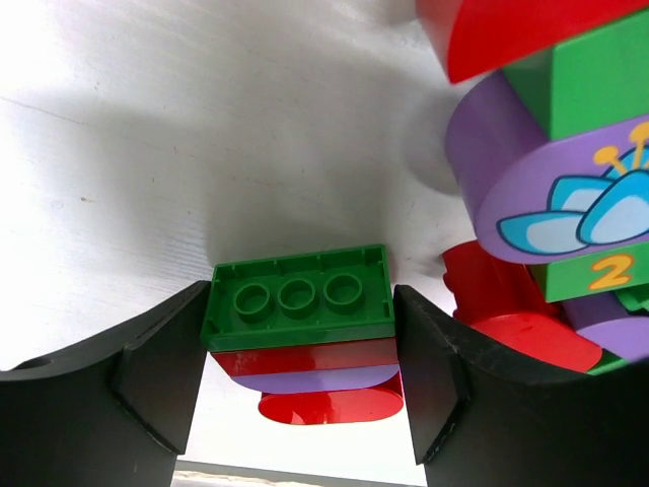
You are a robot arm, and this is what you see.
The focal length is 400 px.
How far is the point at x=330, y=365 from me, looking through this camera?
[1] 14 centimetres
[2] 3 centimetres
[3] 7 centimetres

[1] 14 centimetres

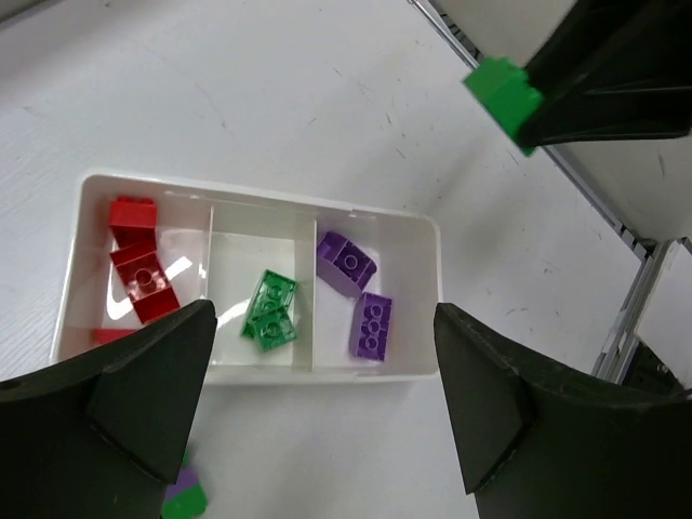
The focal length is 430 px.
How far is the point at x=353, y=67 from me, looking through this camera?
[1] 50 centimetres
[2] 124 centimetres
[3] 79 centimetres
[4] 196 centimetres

[1] 50 centimetres

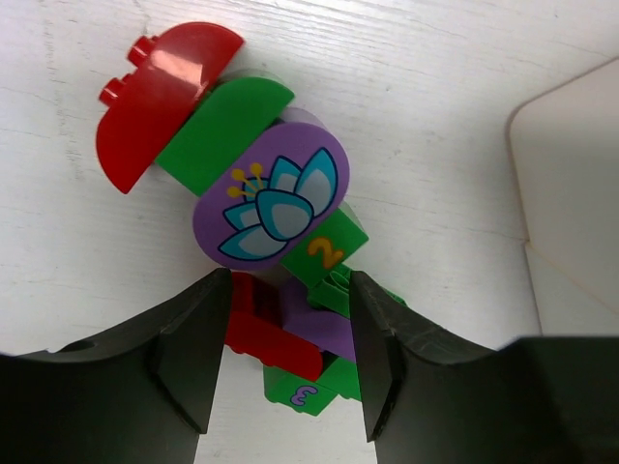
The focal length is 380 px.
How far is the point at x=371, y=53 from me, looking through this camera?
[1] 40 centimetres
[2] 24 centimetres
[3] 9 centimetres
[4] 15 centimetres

[4] 15 centimetres

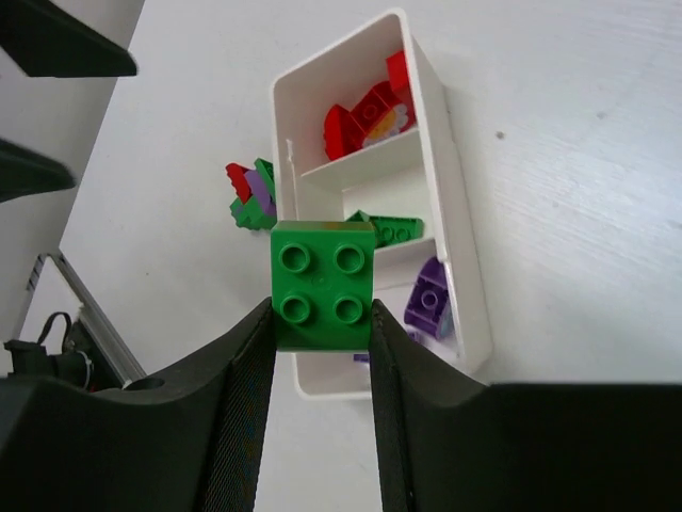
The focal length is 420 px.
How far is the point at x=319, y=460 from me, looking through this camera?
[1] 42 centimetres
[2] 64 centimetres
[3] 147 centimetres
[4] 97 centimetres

[1] 42 centimetres

